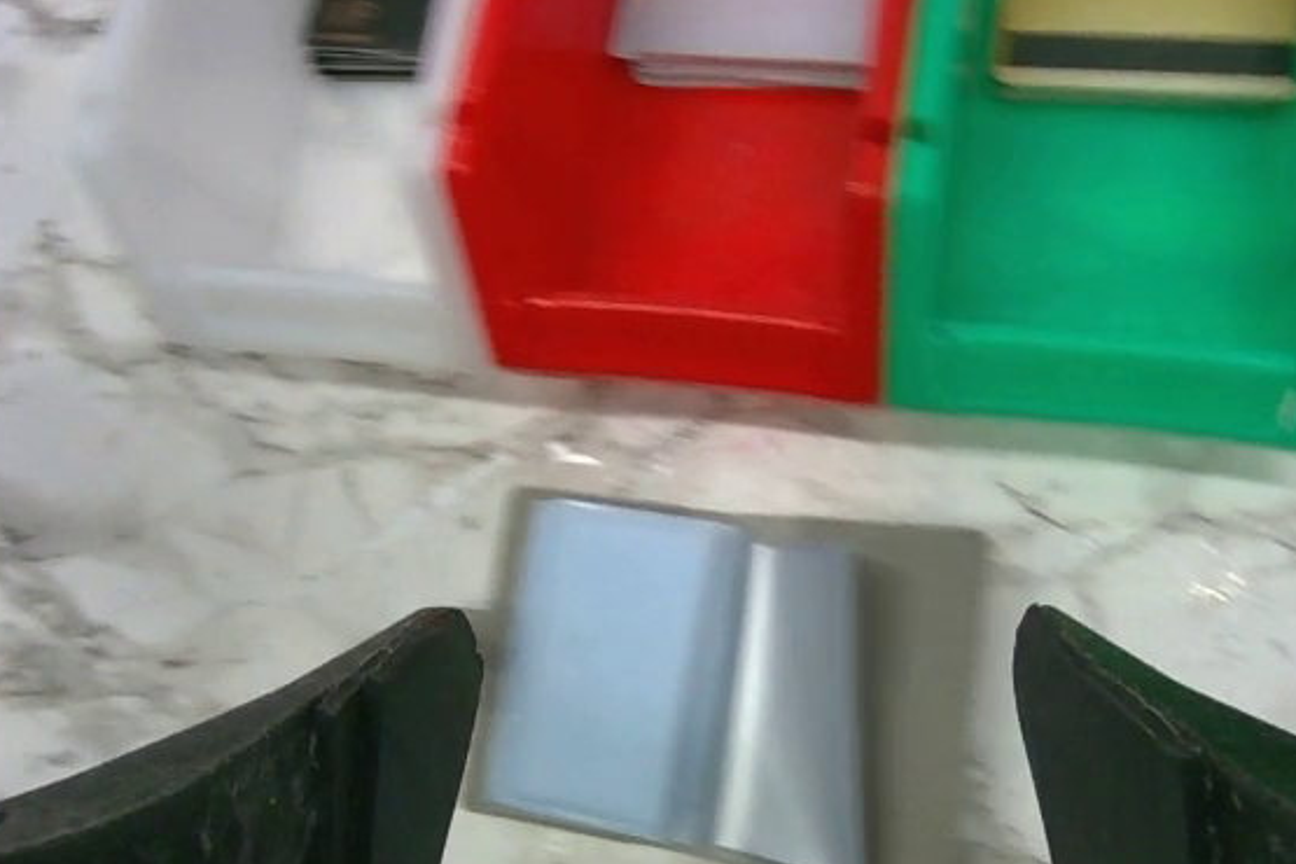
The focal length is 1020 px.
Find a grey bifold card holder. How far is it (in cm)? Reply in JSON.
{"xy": [725, 720], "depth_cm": 30.2}
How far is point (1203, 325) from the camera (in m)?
0.300
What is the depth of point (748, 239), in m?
0.330
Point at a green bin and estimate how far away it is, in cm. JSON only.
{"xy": [1152, 253], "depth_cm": 30.6}
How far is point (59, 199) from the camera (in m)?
0.393
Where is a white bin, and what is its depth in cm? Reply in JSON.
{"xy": [258, 164], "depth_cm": 35.4}
